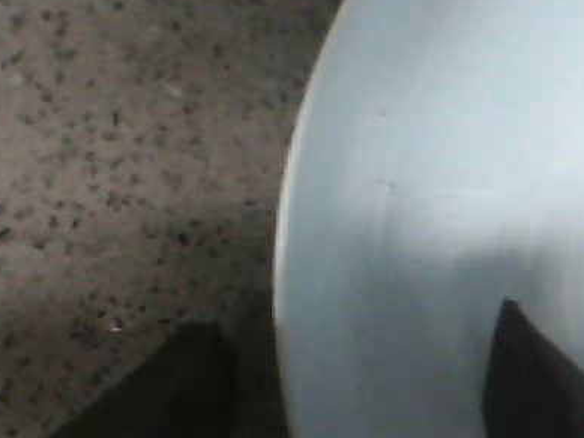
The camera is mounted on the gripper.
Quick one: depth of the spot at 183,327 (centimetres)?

11.7 cm

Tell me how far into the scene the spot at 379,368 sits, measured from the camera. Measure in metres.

0.123 m

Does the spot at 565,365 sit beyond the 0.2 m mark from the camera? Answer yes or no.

No

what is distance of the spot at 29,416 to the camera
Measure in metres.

0.132 m

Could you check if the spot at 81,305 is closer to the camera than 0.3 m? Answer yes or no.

Yes

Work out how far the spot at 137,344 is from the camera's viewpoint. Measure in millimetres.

130 mm

